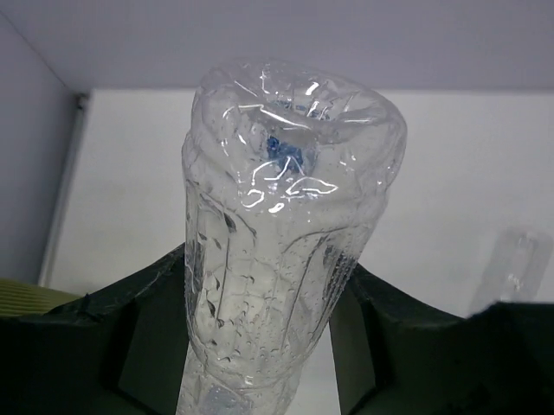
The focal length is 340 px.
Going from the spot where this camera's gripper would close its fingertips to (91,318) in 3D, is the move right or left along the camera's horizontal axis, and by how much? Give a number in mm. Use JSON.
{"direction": "left", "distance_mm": 29}

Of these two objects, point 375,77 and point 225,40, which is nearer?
point 225,40

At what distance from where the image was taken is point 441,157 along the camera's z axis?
22.64 inches

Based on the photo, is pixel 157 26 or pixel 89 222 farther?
pixel 89 222

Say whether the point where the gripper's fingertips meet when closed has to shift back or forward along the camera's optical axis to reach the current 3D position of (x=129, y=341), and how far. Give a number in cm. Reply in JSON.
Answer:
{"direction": "back", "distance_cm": 7.3}

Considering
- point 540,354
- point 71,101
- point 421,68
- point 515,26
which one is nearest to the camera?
point 540,354

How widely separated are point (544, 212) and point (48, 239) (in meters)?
0.824

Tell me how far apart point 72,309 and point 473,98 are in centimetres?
69.7

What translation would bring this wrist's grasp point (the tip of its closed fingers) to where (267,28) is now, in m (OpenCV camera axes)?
(-0.008, -0.288, 0.354)

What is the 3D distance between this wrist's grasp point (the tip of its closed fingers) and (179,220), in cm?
44.0

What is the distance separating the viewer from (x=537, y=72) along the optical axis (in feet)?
1.885

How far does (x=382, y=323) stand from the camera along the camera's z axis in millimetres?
66

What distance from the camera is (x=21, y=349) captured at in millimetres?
48

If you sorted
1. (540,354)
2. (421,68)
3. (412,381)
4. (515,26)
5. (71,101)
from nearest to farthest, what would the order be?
(540,354) < (412,381) < (515,26) < (421,68) < (71,101)

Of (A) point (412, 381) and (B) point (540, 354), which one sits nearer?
(B) point (540, 354)

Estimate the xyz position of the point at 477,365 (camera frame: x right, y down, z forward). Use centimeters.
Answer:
(2.4, 1.9, 4.0)

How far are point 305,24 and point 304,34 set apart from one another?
17 millimetres

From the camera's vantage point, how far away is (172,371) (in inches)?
4.23

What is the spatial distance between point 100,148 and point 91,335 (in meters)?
0.631

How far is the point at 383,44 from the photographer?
1.729ft

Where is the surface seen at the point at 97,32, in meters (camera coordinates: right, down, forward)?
(-0.277, -0.275, 0.518)

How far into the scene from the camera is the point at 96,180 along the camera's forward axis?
1.931ft

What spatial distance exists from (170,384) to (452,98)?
659mm

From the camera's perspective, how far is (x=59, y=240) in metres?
0.559

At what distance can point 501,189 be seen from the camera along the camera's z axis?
1.824 feet

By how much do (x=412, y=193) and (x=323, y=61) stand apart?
26.5 cm

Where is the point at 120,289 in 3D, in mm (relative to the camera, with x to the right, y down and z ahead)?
(-42, 21, 90)
